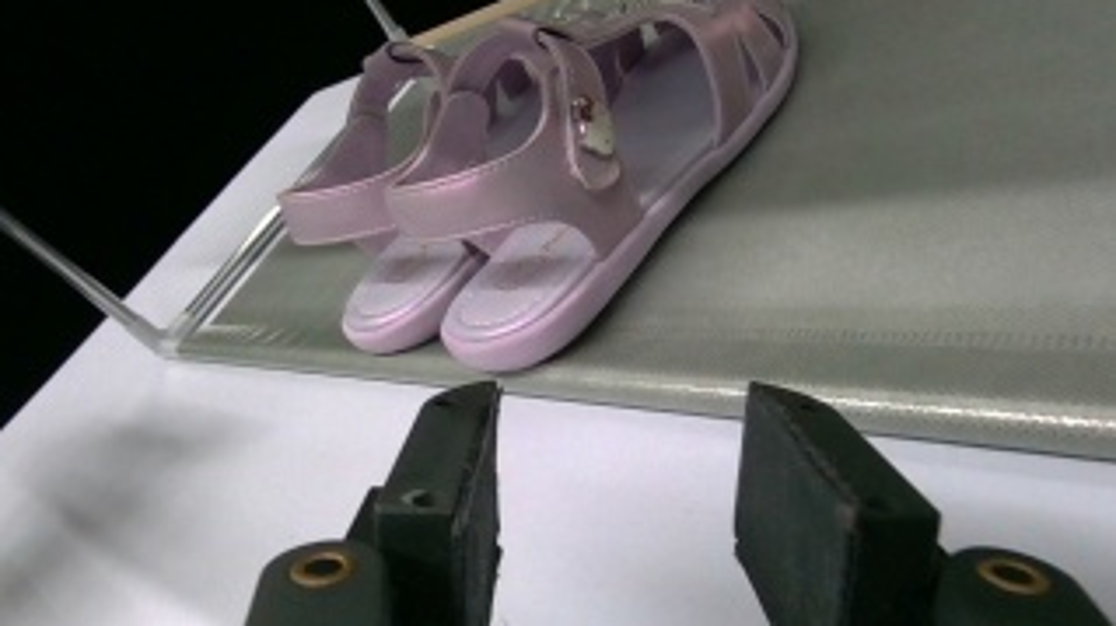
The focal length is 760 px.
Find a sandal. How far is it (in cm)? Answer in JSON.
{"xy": [662, 78], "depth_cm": 27.9}
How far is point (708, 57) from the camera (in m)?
0.228
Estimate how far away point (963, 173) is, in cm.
18.6
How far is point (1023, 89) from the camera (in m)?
0.192
